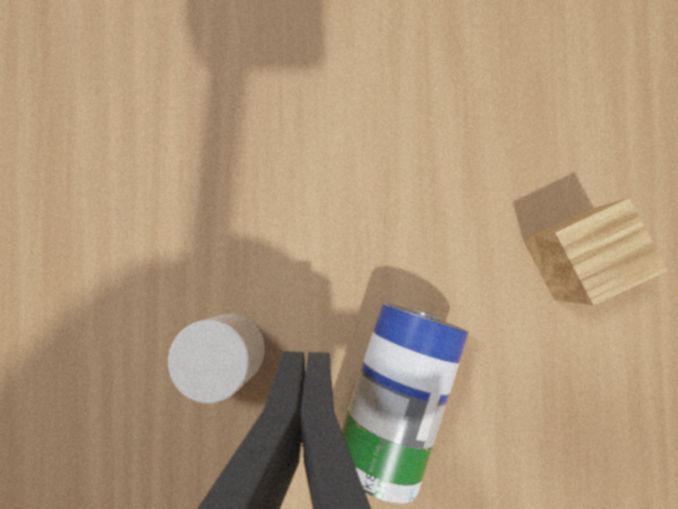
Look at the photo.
closer to viewer the battery at pixel [401, 400] vs pixel [649, 170] = The battery at pixel [401, 400]
the cylinder at pixel [216, 357] range from camera = 14 cm
the cube at pixel [595, 254] distance from viewpoint = 14 cm
straight-line distance the cube at pixel [595, 254] to the cylinder at pixel [216, 357] = 14 cm
